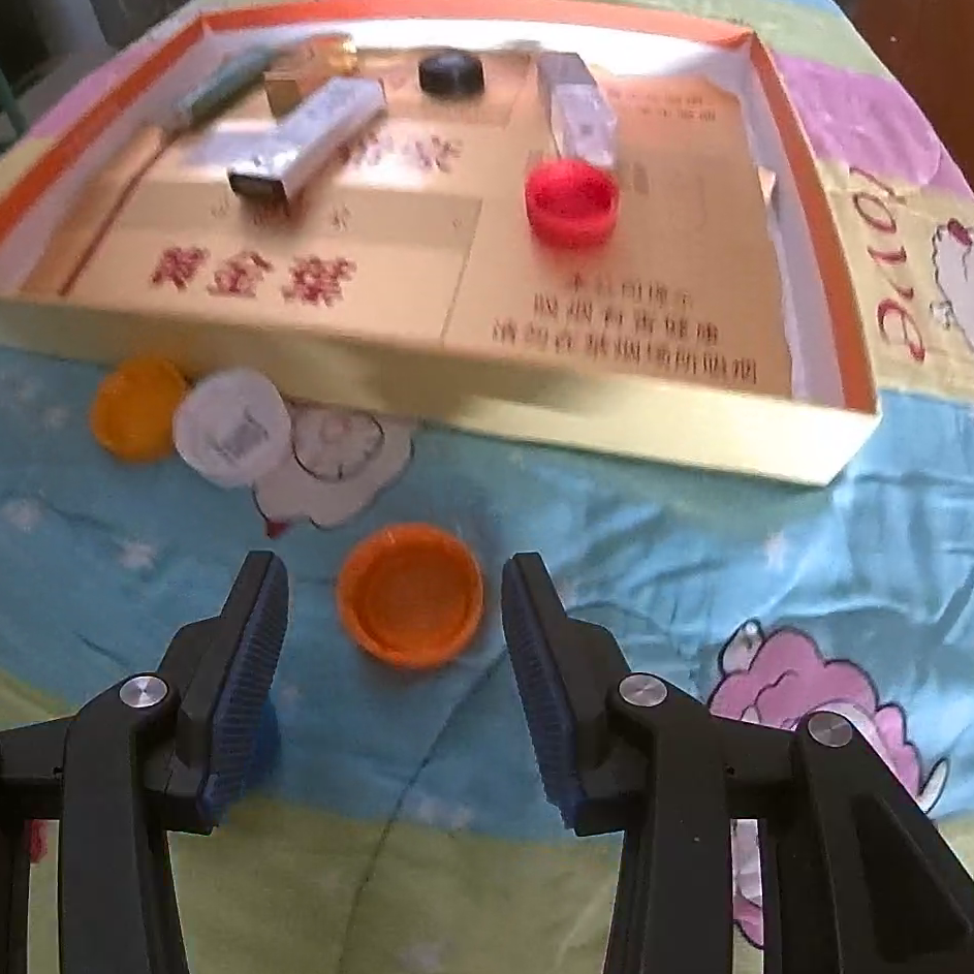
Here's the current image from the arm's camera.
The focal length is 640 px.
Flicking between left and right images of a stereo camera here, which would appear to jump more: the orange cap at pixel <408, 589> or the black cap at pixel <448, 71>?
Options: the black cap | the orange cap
the orange cap
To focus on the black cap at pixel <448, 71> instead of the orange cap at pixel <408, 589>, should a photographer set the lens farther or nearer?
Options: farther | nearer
farther
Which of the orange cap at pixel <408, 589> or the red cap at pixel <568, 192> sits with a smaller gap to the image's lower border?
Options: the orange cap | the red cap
the orange cap
